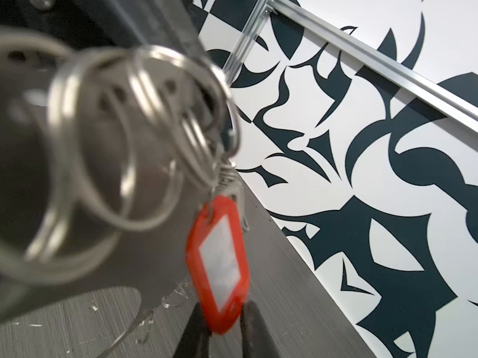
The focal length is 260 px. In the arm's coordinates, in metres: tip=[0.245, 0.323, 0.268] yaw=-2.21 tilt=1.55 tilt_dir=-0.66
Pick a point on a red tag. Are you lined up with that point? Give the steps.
Red tag: pixel (219, 290)
Spot straight below the gripper: (224, 313)
Gap right in the picture: about -0.009 m
Gap up in the picture: about -0.002 m
Picture right, in the arm's axes = (cos(yaw), sin(yaw)) = (cos(-2.21), sin(-2.21)) = (-0.597, -0.803)
Picture up, in the arm's axes = (-sin(yaw), cos(yaw)) = (0.803, -0.597)
Move = gap right * picture right + gap up * picture up = -0.009 * (-0.597, -0.803) + (-0.002) * (0.803, -0.597) = (0.004, 0.008) m
Goal = tip + move = (0.245, 0.323) + (0.004, 0.008) = (0.249, 0.331) m
Distance to move = sqrt(0.004^2 + 0.008^2) = 0.009 m
Lined up (within 0.02 m)? 0.009 < 0.02, so yes
